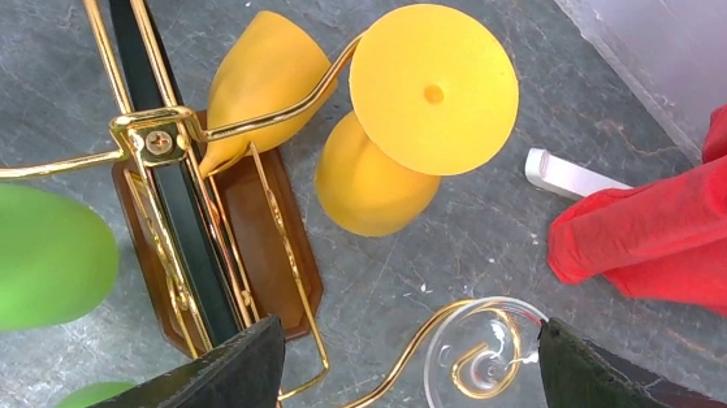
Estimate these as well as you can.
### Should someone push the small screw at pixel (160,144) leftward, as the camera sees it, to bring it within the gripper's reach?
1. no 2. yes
1. no

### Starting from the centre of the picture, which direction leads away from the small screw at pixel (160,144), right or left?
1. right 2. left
1. right

